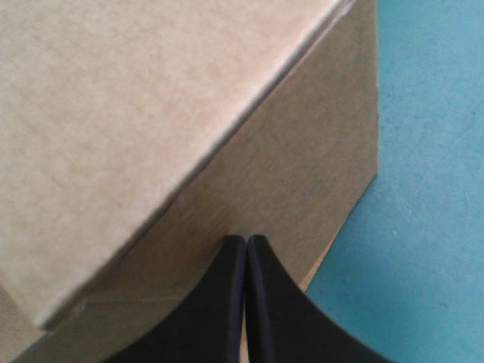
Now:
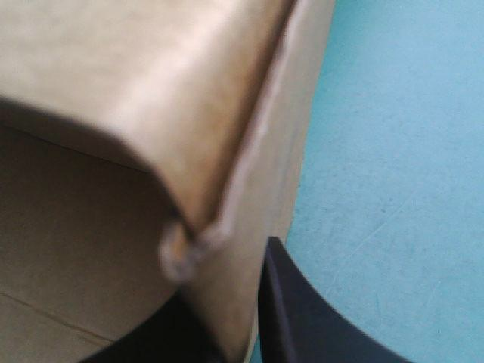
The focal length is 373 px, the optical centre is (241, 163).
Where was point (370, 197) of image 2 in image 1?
[462, 99]
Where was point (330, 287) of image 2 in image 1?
[419, 186]
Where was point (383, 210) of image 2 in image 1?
[474, 112]
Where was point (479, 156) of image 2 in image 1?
out of view
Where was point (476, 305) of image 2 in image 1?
out of view
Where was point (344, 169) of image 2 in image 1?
[434, 74]
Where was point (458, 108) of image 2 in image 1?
out of view
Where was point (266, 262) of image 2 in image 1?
on the gripper
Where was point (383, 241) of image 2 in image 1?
[473, 142]
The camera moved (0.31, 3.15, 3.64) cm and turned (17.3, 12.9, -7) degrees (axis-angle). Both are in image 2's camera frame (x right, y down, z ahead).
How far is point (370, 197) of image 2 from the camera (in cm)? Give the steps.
In image 1: (462, 99)
Lens distortion: small
Corrected for the turn = (462, 99) rotated by (-17.3, -12.9, 7) degrees = (360, 234)
Shift in y = 234 - 197 = 37 px
Pixels from centre = 234 - 163 = 71 px
Depth = (focal length * move down - pixels from centre * move ahead) / shift = (373 * 3.15 - 71 * 3.64) / 37 = (1174.95 - 258.44) / 37 = 916.51 / 37 = 24.8 cm
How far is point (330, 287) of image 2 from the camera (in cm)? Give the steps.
In image 1: (419, 186)
Lens distortion: small
Corrected for the turn = (419, 186) rotated by (-17.3, -12.9, 7) degrees = (322, 316)
Shift in y = 316 - 287 = 29 px
Pixels from centre = 316 - 163 = 153 px
Depth = (focal length * move down - pixels from centre * move ahead) / shift = (373 * 3.15 - 153 * 3.64) / 29 = (1174.95 - 556.92) / 29 = 618.03 / 29 = 21.3 cm
